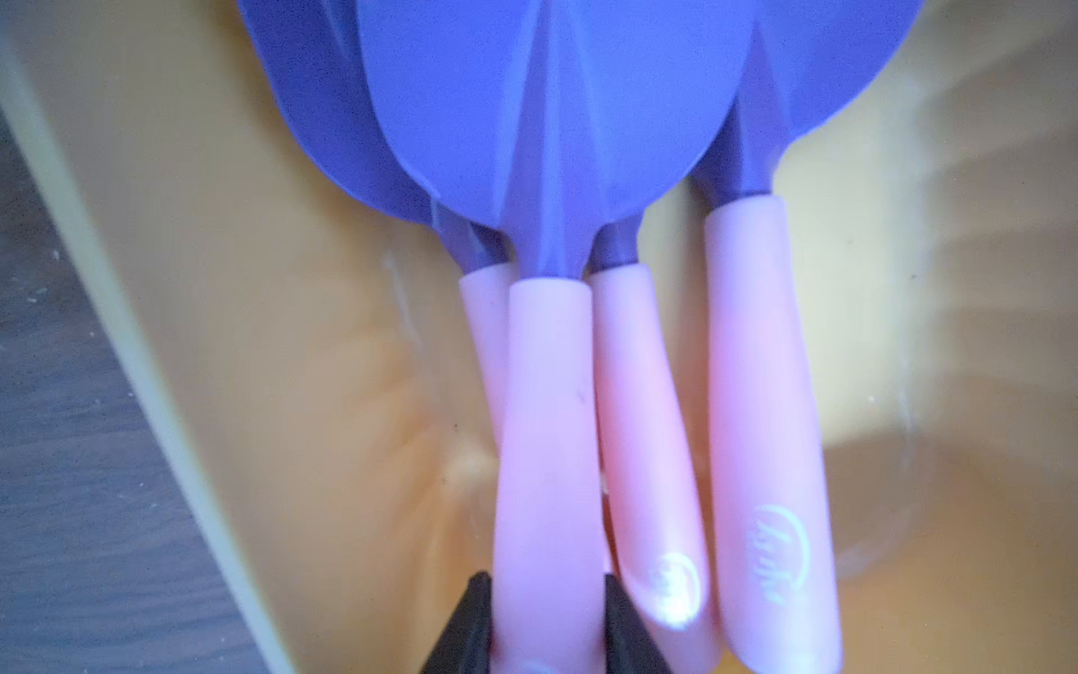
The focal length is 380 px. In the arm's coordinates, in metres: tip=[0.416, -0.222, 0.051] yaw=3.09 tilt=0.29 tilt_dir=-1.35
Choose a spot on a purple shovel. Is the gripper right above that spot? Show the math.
Purple shovel: pixel (821, 48)
Spot straight below the gripper: (546, 497)
Offset right in the picture ≈ 0.061 m
Offset up in the picture ≈ 0.112 m
Picture right, in the arm's axes = (cos(yaw), sin(yaw)) = (cos(3.09), sin(3.09)) = (-0.999, 0.052)
Picture up, in the arm's axes = (-sin(yaw), cos(yaw)) = (-0.052, -0.999)
Move = offset right × picture right + offset up × picture up = 0.061 × (-0.999, 0.052) + 0.112 × (-0.052, -0.999) = (-0.067, -0.109) m
New position = tip + move = (0.416, -0.222) + (-0.067, -0.109) = (0.349, -0.331) m
Distance to move = √((-0.067)² + (-0.109)²) = 0.128 m
Lined up (within 0.02 m)? 0.128 ≥ 0.02, so no
